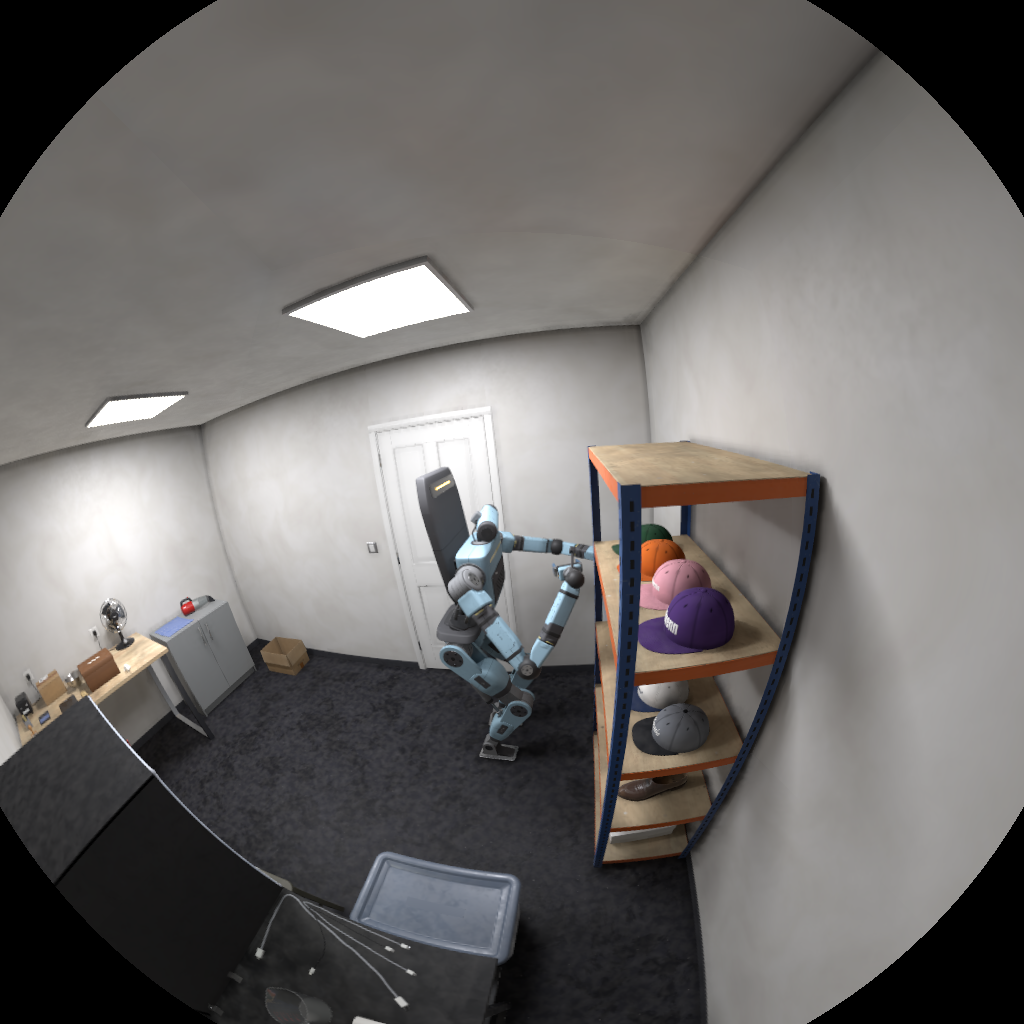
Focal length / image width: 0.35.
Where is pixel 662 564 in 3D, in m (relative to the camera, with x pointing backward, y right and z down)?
(-1.033, 0.468, 0.163)

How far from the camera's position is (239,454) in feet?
8.482

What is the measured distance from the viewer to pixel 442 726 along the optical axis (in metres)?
2.156

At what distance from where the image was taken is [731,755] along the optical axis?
763mm

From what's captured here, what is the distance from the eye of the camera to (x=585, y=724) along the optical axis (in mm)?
2056

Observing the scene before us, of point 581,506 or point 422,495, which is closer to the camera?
point 422,495

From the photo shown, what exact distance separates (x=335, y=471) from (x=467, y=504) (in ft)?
3.532

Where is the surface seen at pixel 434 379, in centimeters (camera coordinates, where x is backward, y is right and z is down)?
(-219.7, -51.0, -87.2)

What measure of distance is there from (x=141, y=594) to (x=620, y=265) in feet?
13.195

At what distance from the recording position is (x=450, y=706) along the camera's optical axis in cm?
235.9

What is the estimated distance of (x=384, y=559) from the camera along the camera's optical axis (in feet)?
8.532

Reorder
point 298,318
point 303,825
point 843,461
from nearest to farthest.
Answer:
1. point 843,461
2. point 298,318
3. point 303,825

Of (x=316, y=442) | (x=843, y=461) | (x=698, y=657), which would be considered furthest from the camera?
(x=316, y=442)

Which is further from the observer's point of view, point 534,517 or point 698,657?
point 534,517

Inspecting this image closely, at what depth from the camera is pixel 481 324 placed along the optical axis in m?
1.758

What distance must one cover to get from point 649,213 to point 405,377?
1893 millimetres

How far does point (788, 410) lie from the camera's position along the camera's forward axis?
0.640m

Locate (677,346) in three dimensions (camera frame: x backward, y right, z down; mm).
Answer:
(-1351, 737, -737)

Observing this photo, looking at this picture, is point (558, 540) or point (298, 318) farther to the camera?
point (558, 540)

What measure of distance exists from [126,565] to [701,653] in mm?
3820

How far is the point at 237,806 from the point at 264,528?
236.5cm

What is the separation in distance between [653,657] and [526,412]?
1.740m

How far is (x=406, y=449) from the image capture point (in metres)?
2.361
